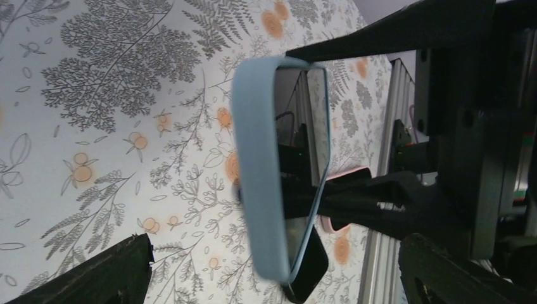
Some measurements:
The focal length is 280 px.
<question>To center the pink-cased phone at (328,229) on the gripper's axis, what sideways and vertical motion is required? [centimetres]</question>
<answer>right 7.4 centimetres, down 17.7 centimetres</answer>
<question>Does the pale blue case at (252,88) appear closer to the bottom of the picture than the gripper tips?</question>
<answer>nope</answer>
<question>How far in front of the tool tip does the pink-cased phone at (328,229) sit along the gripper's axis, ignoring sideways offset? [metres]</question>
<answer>0.216 metres</answer>
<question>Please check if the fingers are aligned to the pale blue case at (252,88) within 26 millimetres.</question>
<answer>nope</answer>
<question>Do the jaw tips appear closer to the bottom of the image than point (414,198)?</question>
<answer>yep</answer>
